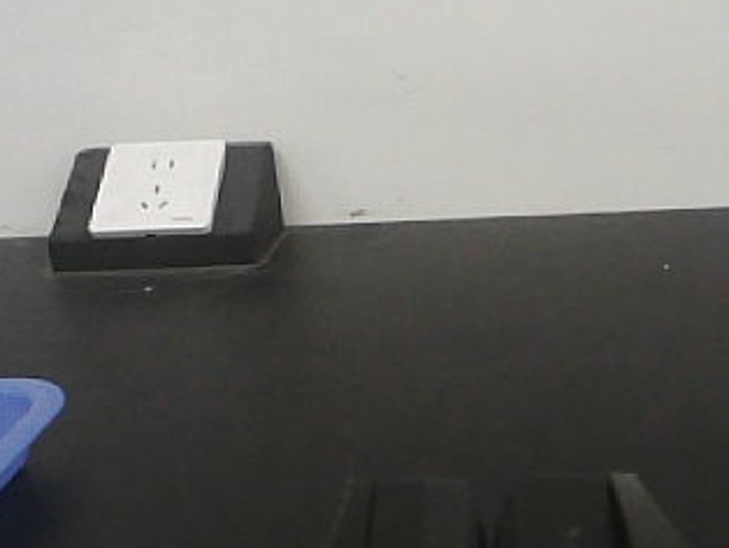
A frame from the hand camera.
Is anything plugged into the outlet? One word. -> No
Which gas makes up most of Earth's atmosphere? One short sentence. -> Nitrogen makes up most of Earth's atmosphere.
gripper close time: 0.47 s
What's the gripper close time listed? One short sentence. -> The gripper close time is 0.47 s.
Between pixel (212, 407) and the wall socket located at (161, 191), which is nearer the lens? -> Pixel (212, 407)
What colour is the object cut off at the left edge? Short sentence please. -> The object at the left edge is blue.
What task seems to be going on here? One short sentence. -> No clear task is visible; the gripper is just over a mostly empty dark surface.
